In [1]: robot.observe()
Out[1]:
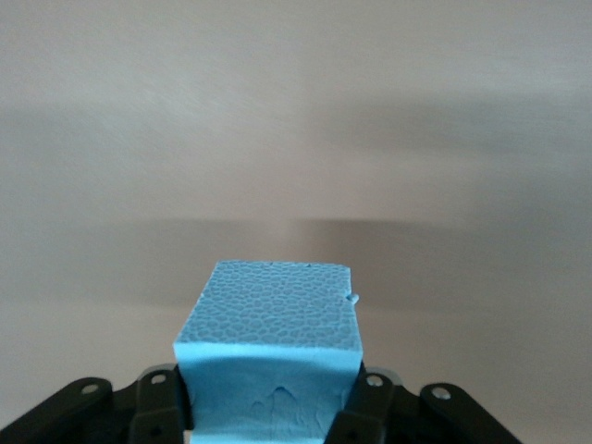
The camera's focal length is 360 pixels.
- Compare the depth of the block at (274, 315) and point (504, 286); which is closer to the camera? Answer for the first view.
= block at (274, 315)
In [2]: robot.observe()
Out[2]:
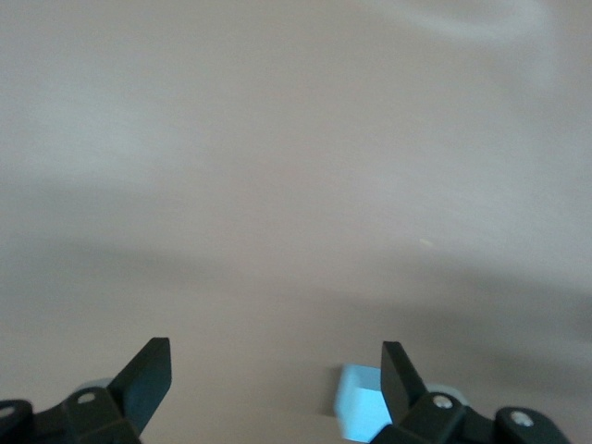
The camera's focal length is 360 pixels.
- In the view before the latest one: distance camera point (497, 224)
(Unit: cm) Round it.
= 24
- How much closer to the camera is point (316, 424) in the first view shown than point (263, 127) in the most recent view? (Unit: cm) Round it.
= 29
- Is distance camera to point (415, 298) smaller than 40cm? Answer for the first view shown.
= yes
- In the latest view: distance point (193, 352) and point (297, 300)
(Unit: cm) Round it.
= 14
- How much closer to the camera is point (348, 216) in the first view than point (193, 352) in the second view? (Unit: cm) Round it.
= 18
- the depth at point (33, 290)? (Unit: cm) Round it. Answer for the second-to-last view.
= 28
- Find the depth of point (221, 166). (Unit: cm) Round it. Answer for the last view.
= 41
